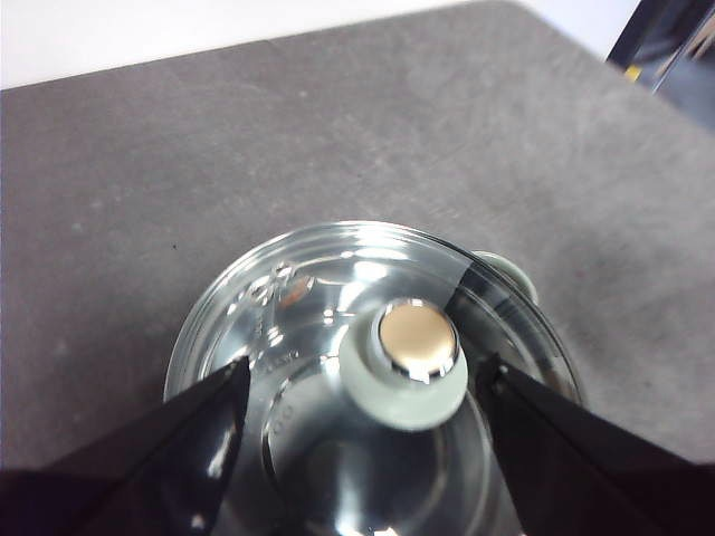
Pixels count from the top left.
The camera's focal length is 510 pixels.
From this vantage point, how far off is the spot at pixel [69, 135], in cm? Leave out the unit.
55.4
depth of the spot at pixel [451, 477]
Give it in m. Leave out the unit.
0.369
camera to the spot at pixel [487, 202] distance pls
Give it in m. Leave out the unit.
0.606
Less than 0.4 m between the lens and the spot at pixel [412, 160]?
No
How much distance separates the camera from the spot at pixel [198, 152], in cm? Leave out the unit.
56.9
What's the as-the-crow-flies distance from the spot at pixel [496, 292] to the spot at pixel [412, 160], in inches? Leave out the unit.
12.2
